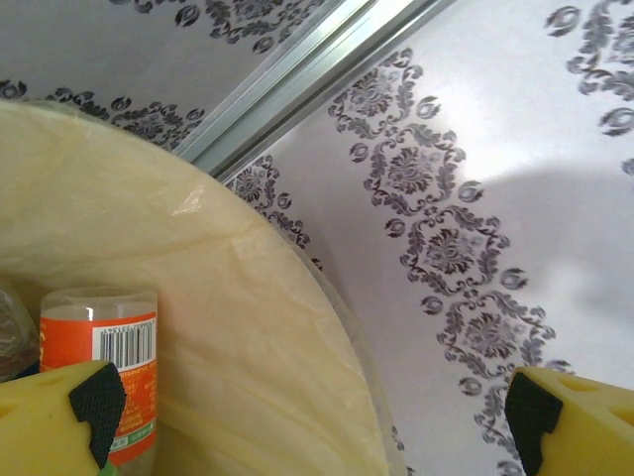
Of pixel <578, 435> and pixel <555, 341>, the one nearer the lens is pixel <578, 435>.
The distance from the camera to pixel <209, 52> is 23.7 centimeters.
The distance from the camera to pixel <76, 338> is 19.2 centimeters.
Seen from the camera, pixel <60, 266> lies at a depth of 20.6 centimeters.
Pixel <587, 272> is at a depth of 21.5 centimeters.
